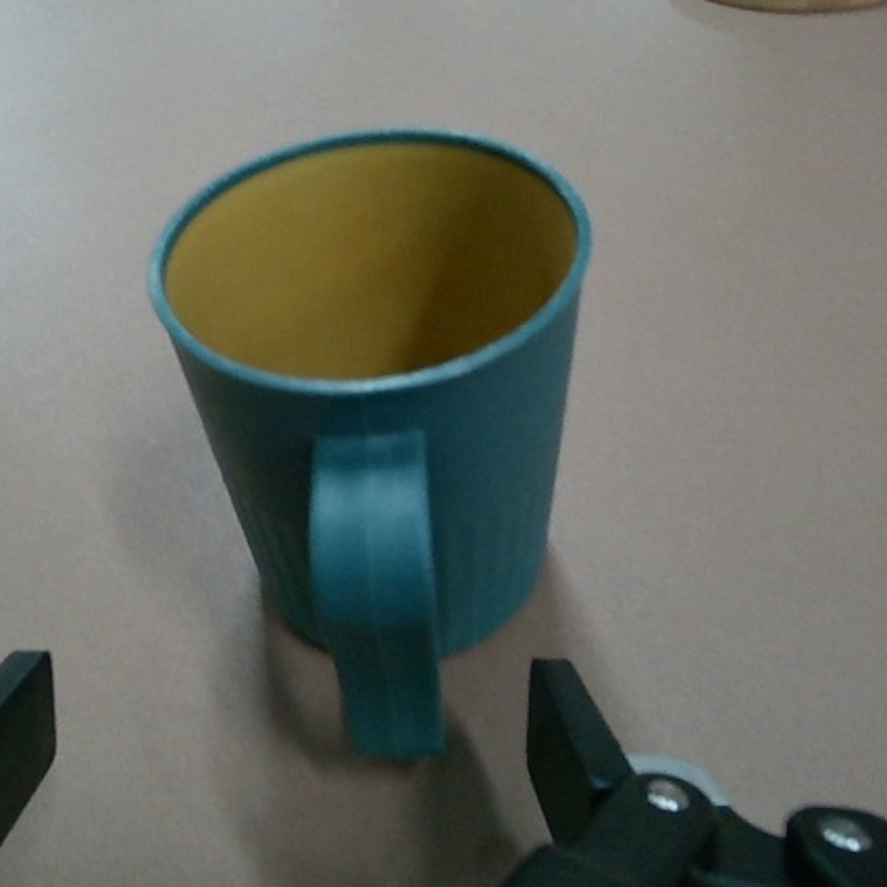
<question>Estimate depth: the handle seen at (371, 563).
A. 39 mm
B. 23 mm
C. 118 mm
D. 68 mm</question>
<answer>C. 118 mm</answer>
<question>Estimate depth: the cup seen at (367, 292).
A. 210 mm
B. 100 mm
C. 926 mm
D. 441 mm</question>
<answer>A. 210 mm</answer>
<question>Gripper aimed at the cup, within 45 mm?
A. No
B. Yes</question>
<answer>A. No</answer>
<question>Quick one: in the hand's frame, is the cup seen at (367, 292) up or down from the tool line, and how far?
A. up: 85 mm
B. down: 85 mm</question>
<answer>A. up: 85 mm</answer>
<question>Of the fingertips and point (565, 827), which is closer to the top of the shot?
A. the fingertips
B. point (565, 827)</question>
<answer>A. the fingertips</answer>
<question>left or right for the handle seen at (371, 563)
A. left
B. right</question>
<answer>B. right</answer>
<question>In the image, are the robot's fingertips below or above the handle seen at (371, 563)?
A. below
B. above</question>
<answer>A. below</answer>
